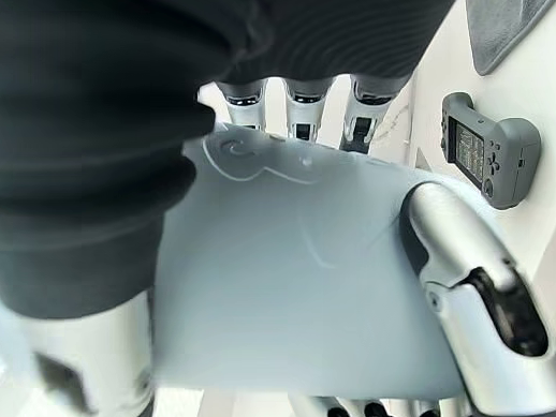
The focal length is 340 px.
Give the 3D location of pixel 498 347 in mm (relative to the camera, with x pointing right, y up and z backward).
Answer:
(51, -32, -78)

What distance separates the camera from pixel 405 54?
82mm

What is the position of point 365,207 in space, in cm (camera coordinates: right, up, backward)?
(2.6, 0.0, -10.2)

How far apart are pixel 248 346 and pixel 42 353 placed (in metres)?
0.047

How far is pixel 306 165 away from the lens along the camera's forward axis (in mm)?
102

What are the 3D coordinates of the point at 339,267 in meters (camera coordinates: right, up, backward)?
(0.017, -0.017, -0.095)

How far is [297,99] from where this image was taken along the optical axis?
119mm

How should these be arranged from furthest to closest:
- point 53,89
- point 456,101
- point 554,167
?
point 456,101, point 554,167, point 53,89

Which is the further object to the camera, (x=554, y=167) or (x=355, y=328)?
(x=554, y=167)

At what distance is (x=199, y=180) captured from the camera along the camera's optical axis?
0.093 m

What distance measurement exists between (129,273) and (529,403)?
88 millimetres

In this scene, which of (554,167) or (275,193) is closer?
(275,193)

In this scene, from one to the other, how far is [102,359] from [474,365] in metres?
0.083

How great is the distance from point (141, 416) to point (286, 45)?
0.092 meters

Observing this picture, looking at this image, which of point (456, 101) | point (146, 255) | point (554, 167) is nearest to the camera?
point (146, 255)

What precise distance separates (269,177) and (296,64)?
31mm

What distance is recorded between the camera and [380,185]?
0.106 meters

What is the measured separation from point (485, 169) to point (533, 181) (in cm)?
4.5

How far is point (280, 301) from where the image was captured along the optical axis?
92 mm

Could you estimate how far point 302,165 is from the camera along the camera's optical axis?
0.334 ft

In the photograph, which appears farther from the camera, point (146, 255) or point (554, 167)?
point (554, 167)

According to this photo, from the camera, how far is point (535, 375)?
0.245ft

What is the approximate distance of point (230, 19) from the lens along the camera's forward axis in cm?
5.3
